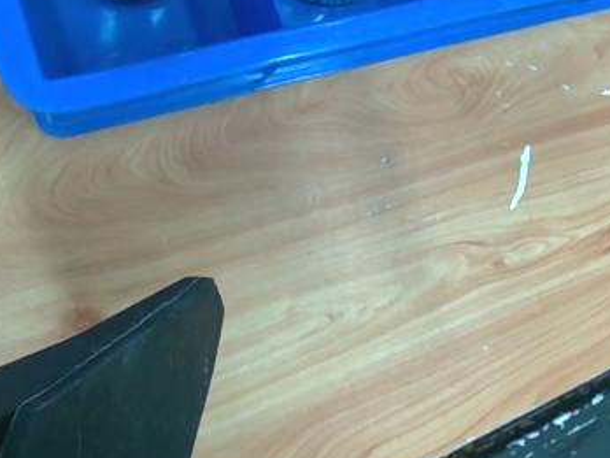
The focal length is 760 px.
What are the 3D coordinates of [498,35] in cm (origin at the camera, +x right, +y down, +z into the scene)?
(9.6, -9.6, 36.4)

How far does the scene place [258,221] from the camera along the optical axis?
13.02 inches

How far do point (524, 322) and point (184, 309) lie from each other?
0.26 m

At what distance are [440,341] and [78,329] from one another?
0.15 metres

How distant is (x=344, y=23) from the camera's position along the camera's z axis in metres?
0.25

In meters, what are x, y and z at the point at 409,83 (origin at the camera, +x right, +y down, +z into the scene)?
(0.049, -0.068, 0.350)

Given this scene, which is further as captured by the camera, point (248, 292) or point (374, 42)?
point (248, 292)

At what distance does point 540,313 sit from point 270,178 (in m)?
0.15

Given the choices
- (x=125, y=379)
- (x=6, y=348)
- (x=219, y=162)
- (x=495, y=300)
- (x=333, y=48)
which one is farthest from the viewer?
(x=495, y=300)

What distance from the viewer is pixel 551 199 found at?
0.37m

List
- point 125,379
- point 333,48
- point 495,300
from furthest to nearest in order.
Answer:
point 495,300 → point 333,48 → point 125,379

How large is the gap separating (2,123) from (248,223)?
0.327 ft

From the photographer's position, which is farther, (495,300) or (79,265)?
(495,300)

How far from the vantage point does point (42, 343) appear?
308 millimetres

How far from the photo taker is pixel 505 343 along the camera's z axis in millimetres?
360

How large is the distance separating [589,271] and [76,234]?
0.24 metres

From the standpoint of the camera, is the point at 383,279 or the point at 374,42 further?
the point at 383,279

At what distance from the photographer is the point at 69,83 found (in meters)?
0.23

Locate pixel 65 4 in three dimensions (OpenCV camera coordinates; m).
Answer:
(-0.091, -0.087, 0.309)

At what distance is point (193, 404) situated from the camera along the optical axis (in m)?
0.14

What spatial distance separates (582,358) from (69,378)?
1.059 feet

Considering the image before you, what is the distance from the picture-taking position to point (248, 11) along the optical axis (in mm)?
301

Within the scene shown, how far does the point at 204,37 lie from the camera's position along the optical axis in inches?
12.61
